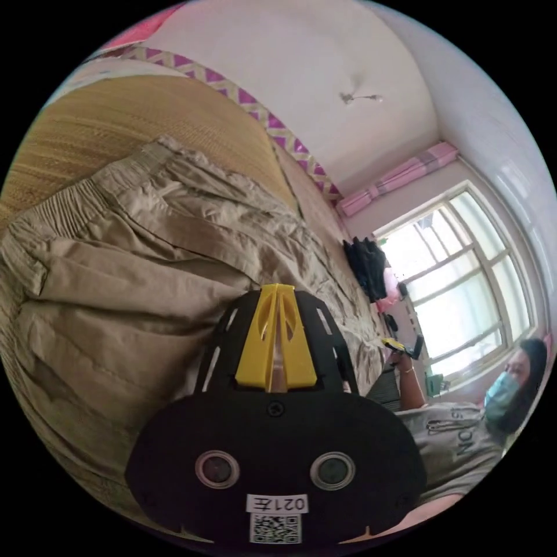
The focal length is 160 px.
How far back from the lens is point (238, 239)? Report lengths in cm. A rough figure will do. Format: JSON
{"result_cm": 29}
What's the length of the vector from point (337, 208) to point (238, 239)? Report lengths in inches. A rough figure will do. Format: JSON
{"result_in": 137}
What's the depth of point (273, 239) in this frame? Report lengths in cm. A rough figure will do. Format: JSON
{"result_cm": 46}
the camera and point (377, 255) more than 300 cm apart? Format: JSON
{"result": false}
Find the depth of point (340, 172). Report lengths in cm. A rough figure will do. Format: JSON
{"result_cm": 255}
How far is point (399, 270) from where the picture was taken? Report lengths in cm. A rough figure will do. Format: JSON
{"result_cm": 249}
